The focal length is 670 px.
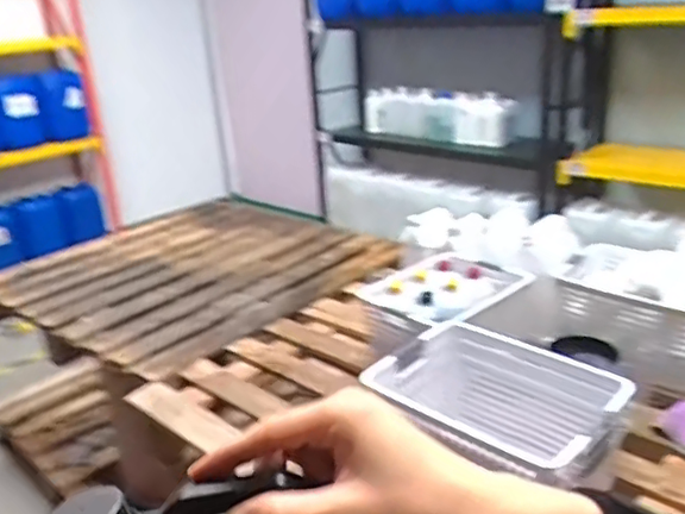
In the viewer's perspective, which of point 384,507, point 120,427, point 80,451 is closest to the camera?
point 384,507

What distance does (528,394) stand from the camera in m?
1.166

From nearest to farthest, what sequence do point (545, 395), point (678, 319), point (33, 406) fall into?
point (545, 395) → point (678, 319) → point (33, 406)

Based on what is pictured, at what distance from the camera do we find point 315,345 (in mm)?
1787

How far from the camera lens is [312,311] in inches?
75.69

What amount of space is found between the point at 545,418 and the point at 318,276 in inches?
43.12

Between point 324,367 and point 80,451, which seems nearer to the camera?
point 324,367

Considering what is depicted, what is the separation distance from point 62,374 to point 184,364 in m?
1.091

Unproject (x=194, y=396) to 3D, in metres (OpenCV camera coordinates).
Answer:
(-0.345, 0.326, 1.567)

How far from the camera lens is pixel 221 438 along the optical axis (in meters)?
1.332

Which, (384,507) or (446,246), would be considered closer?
(384,507)

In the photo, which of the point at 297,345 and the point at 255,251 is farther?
the point at 255,251

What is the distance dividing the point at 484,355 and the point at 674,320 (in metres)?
0.462

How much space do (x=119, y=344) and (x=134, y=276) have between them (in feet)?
1.221

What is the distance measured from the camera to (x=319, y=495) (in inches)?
12.31

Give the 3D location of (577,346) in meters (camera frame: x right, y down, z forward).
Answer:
(0.455, 0.174, 1.301)

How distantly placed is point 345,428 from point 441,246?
1566mm

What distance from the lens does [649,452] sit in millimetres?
1293

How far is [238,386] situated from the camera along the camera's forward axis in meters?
1.580

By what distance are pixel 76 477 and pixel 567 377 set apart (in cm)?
164.2

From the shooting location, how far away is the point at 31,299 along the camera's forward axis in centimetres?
216.5

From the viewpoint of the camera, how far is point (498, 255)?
1.757 m

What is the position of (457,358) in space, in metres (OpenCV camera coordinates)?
(0.210, 0.186, 1.230)
